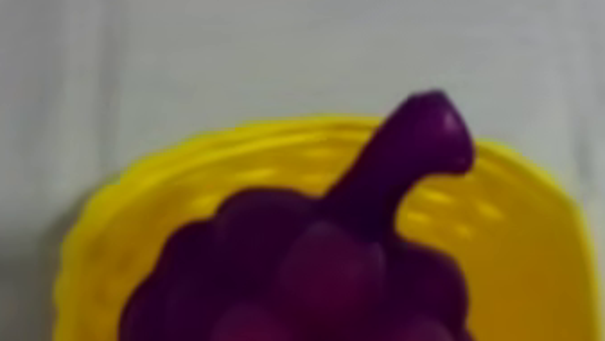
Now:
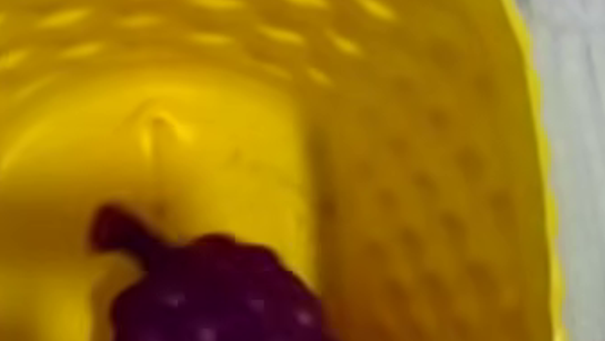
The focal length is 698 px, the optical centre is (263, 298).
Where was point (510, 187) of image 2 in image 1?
out of view
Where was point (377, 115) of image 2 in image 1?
[481, 281]
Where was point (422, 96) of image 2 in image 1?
[517, 276]
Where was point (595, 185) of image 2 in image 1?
out of view
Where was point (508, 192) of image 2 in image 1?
out of view
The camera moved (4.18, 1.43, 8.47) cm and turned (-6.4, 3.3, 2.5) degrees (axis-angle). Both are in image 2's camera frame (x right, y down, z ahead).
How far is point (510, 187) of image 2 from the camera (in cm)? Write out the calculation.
In image 1: out of view, so can't triangulate
Depth ≈ 15.9 cm
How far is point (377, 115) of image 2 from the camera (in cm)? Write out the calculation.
In image 1: (481, 281)
Lens distortion: too large to triangulate
Depth ≈ 21.9 cm
